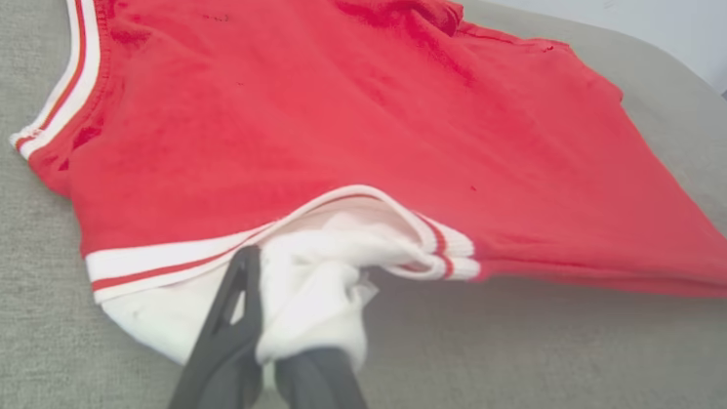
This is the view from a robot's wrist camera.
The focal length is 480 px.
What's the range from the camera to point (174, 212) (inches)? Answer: 7
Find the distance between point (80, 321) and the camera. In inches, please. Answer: 7
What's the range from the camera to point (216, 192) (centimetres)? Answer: 20
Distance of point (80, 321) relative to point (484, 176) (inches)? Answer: 9
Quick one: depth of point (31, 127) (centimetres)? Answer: 20
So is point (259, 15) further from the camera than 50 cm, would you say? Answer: No.
